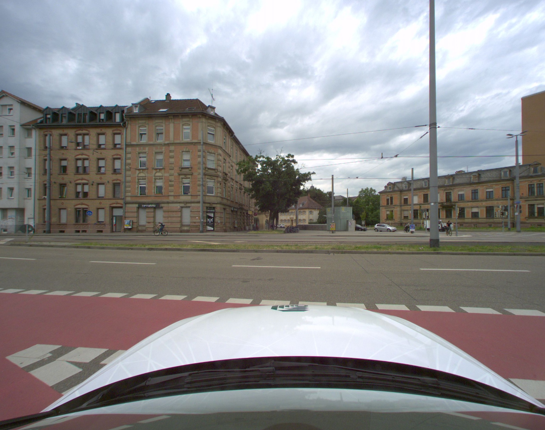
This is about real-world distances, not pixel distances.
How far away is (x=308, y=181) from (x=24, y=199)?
38602 mm

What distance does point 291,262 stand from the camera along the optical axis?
26.2ft

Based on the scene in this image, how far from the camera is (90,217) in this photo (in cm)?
3161

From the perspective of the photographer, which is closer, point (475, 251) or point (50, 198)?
point (475, 251)

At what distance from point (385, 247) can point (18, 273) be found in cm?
1406

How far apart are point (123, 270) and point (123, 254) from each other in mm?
4222

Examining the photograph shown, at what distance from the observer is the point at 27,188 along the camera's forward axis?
32924 mm

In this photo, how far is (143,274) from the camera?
688cm

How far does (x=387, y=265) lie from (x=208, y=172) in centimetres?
2713

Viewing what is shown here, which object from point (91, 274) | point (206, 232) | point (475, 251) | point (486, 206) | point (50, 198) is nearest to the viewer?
point (91, 274)

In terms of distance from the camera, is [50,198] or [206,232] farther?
[50,198]

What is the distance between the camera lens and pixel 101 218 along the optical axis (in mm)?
31612

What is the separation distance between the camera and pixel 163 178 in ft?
100

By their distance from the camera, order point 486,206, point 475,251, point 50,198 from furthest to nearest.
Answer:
point 486,206
point 50,198
point 475,251

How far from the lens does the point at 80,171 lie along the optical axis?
31.9 m

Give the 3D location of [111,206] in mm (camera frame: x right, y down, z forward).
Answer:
(-21164, -1114, 31298)

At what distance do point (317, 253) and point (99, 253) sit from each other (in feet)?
34.8

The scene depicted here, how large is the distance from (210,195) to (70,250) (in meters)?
18.3

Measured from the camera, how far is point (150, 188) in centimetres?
3074

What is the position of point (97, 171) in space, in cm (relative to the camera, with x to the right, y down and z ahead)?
(-2324, -577, 3185)

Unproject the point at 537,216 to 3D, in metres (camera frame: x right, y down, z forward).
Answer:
(53.15, 0.37, 41.89)

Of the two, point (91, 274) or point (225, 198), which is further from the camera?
point (225, 198)

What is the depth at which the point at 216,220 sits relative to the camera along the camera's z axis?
1215 inches
